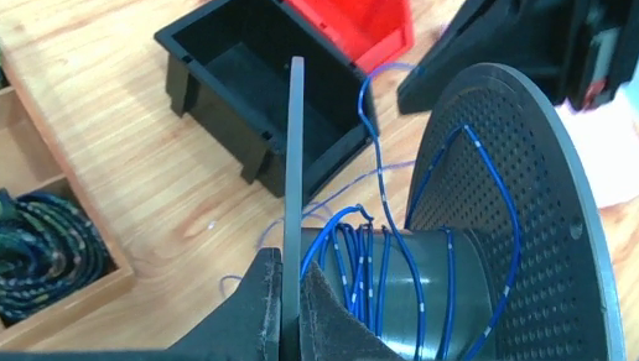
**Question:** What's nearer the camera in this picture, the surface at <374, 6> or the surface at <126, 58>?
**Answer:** The closer one is the surface at <126, 58>.

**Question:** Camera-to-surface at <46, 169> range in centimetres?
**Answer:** The depth is 41.4 cm.

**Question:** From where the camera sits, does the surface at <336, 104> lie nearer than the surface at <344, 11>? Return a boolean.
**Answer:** True

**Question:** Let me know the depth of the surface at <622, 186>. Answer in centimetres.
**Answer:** 61.3 cm, roughly.

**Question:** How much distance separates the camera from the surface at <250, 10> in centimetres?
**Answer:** Its depth is about 50.2 cm.

